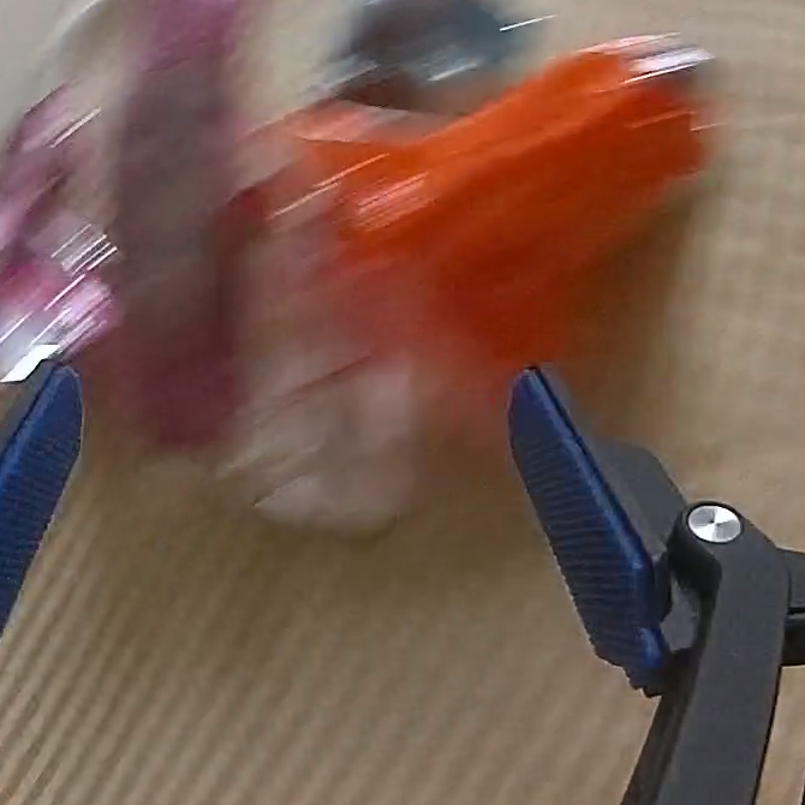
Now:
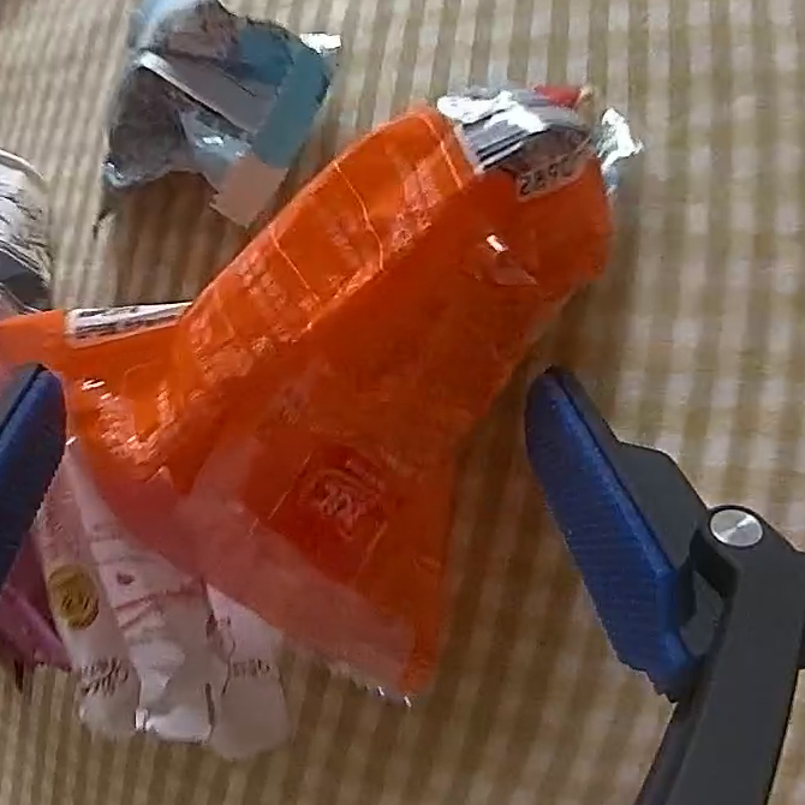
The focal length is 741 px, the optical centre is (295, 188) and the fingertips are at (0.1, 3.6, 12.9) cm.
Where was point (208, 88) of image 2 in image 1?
[436, 29]
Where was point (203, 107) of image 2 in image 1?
[428, 42]
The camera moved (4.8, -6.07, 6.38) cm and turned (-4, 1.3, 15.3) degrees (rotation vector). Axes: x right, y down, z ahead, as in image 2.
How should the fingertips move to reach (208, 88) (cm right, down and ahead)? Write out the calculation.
Match in image 1: (436, 29)
Lens distortion: small
Without the rotation = (436, 29) rotated by (4, -1.3, -15.3) degrees = (367, -55)
Shift in x = 367 − 208 = 159 px
Pixels from centre = 367 − 295 = 72 px
Depth = (focal length × move right − pixels from centre × move ahead) / shift = (741 × 4.8 − 72 × 6.38) / 159 = (3556.8 − 459.36) / 159 = 3097.44 / 159 = 19.5 cm
Right of the camera = (x − centre x) × depth / focal length = (208 − 295) × 19.5 / 741 = -2.3 cm
Down from the camera = (y − centre y) × depth / focal length = (88 − 188) × 19.5 / 741 = -2.6 cm
From the fingertips = (right, down, depth) − fingertips = (-2.3, -2.6, 19.5) − (0.1, 3.6, 12.9) = (-2.4, -6.2, 6.6) cm
Between the fingers? no
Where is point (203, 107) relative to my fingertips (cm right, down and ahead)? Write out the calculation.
Match in image 1: (428, 42)
Lens distortion: small
Without the rotation = (428, 42) rotated by (4, -1.3, -15.3) degrees = (362, -40)
Shift in x = 362 − 203 = 159 px
Pixels from centre = 362 − 295 = 67 px
Depth = (focal length × move right − pixels from centre × move ahead) / shift = (741 × 4.8 − 67 × 6.38) / 159 = (3556.8 − 427.46) / 159 = 3129.34 / 159 = 19.7 cm
Right of the camera = (x − centre x) × depth / focal length = (203 − 295) × 19.7 / 741 = -2.4 cm
Down from the camera = (y − centre y) × depth / focal length = (107 − 188) × 19.7 / 741 = -2.2 cm
From the fingertips = (right, down, depth) − fingertips = (-2.4, -2.2, 19.7) − (0.1, 3.6, 12.9) = (-2.5, -5.8, 6.8) cm
Between the fingers? no
